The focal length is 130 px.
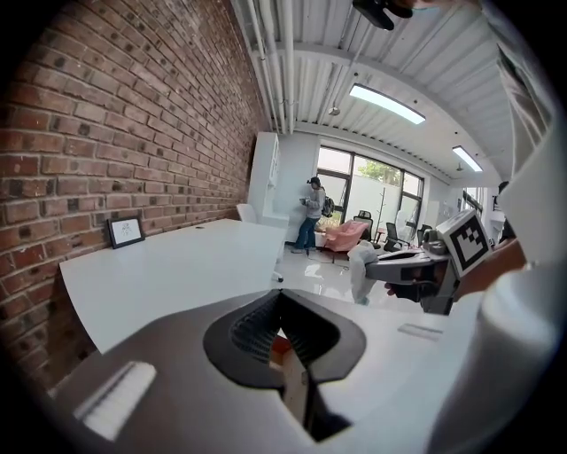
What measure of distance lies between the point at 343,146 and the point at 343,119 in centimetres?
76.6

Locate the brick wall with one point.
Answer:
(133, 116)

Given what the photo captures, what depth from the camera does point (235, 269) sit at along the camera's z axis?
43.2 cm

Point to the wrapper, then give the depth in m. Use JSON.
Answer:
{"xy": [361, 265], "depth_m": 0.167}

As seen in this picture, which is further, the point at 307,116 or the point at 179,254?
the point at 307,116

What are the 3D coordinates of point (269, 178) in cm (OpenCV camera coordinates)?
(-15.6, -65.0, 176.9)

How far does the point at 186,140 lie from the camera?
0.60 meters

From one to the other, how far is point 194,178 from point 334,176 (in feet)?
10.61

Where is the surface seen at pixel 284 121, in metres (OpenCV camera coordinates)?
(0.071, -2.009, 2.172)

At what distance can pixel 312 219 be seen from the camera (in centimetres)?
276.3

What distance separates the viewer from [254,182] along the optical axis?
1.74 meters

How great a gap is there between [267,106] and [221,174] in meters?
1.73

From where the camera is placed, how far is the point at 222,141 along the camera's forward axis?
97.5cm

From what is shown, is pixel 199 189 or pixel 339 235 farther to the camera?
pixel 339 235

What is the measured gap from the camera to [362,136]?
2630 millimetres

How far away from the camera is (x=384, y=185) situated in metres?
3.12

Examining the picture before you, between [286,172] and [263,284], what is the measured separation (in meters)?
2.93

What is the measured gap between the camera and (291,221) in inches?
123.27
